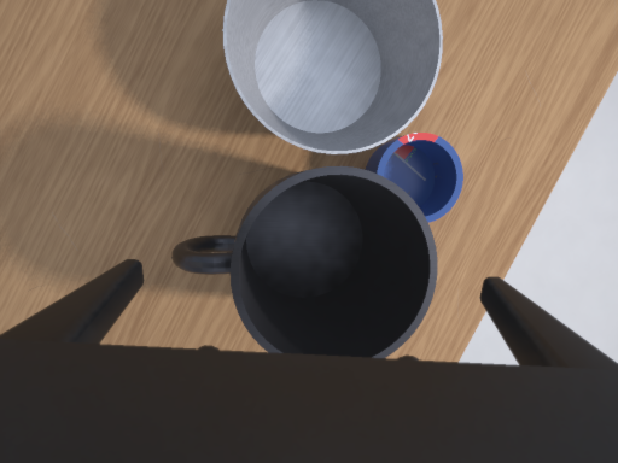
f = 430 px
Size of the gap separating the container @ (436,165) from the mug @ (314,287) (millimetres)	7 mm
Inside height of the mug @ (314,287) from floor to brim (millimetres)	102 mm
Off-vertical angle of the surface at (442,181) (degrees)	2°
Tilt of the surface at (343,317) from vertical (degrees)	2°
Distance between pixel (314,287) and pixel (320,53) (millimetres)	153 mm
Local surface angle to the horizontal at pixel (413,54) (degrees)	74°
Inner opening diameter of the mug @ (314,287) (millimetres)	85 mm
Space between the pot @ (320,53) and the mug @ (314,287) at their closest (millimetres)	9 mm
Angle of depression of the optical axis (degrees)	79°
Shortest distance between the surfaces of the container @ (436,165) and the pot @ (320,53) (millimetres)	11 mm
